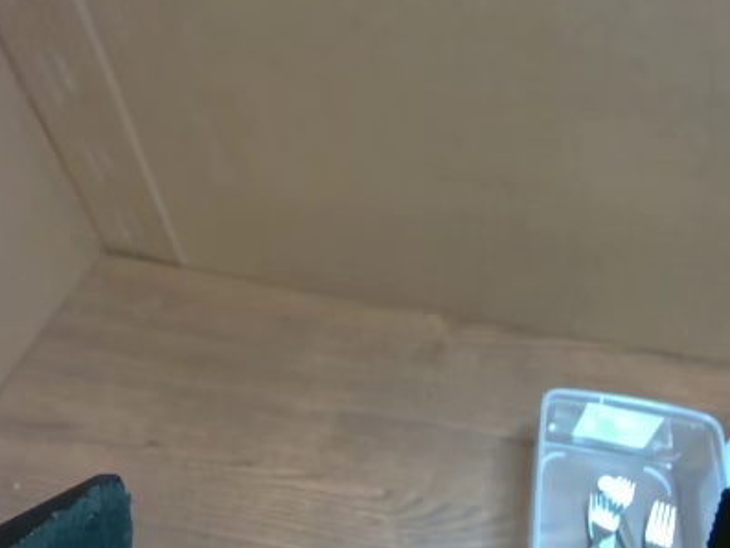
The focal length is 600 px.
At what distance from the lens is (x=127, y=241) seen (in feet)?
2.854

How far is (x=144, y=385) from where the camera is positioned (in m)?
0.745

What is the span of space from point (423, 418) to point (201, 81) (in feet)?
1.447

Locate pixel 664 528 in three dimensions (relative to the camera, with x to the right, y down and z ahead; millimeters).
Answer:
(322, 274, 601)

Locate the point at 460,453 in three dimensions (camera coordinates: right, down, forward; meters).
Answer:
(0.110, 0.206, 0.671)

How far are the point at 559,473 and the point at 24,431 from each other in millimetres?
608

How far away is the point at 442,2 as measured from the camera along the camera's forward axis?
1.647 feet

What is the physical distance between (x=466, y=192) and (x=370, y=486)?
1.107ft

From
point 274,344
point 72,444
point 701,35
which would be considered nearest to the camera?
point 701,35

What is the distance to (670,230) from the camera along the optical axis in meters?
0.610

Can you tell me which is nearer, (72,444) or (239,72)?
(239,72)

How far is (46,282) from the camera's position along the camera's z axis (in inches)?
31.54

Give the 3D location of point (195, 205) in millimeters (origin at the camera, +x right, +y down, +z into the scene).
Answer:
(-208, -85, 772)

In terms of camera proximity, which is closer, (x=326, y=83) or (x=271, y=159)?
(x=326, y=83)

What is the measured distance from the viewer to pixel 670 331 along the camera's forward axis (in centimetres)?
72.3

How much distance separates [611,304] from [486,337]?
0.166 metres

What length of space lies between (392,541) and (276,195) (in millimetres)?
408

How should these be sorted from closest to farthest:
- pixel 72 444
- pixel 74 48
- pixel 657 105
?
pixel 657 105 → pixel 74 48 → pixel 72 444

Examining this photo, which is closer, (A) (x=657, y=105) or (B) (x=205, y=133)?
(A) (x=657, y=105)

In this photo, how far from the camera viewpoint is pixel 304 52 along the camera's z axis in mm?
574

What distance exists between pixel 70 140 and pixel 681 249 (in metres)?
0.716

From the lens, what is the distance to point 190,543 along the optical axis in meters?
0.615

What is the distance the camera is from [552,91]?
1.746 feet
